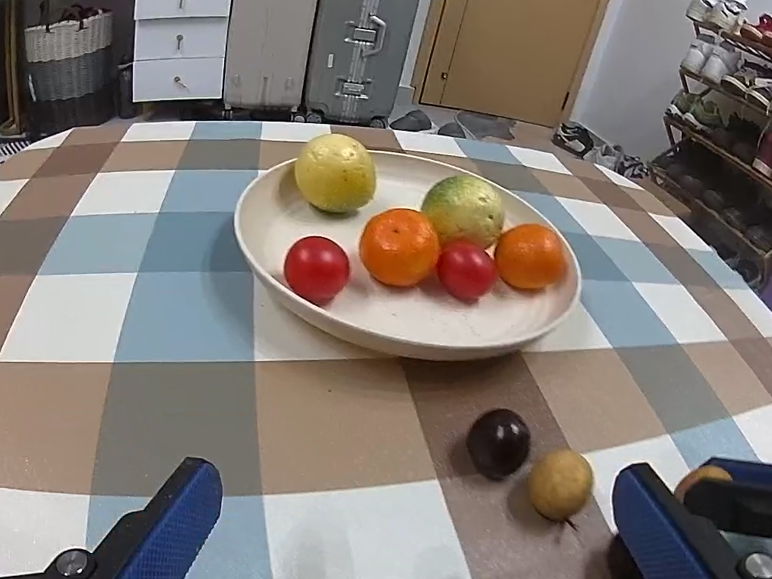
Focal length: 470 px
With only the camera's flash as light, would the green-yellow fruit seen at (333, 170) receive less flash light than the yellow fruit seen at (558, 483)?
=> yes
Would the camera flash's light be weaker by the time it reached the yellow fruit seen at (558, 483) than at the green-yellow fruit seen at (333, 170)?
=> no
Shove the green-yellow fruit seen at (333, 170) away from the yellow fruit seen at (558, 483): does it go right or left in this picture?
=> left
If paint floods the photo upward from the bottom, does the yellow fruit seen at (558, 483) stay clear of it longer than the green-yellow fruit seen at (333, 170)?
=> no
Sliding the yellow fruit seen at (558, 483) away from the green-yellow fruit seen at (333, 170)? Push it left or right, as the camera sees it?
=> right
